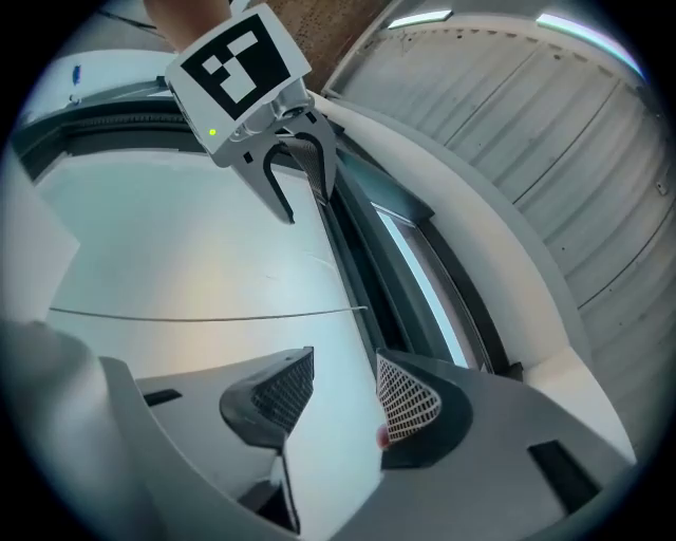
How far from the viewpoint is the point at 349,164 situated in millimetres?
448

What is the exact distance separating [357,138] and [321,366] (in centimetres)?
194.4

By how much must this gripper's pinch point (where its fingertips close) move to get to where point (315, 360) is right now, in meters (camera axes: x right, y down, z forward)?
(-0.025, 0.059, 0.075)

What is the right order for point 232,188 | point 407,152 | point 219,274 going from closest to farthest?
1. point 219,274
2. point 232,188
3. point 407,152

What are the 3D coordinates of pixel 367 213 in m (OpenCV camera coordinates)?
(0.039, -0.084, 0.227)

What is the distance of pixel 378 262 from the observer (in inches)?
7.28

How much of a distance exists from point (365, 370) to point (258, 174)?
275 mm

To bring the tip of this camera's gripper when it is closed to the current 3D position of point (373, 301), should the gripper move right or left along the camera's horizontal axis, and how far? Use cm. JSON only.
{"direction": "right", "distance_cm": 4.2}

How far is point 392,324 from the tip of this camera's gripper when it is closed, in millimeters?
80

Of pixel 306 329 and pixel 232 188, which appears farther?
pixel 232 188

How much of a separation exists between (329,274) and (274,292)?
0.100 metres

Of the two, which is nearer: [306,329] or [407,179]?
[306,329]

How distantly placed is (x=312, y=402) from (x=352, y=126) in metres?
2.274

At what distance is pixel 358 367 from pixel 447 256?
77.9cm

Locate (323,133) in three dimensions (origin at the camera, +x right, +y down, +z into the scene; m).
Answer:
(-0.019, -0.149, 0.142)

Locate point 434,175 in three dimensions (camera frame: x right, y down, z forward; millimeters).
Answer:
(569, -575, 803)

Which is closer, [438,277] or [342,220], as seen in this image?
[342,220]

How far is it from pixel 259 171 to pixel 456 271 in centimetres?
87.2

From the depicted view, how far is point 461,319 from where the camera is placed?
1.967 ft

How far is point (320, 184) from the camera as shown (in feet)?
0.588

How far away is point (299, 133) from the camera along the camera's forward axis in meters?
0.132

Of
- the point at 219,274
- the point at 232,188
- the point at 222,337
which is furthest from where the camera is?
the point at 232,188

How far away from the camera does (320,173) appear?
0.170 m

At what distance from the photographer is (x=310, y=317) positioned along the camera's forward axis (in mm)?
211

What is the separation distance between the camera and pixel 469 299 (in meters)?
0.627

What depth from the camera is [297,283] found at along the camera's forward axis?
0.230 m

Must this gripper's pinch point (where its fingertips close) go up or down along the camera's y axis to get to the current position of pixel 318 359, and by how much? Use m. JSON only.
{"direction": "down", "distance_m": 0.059}
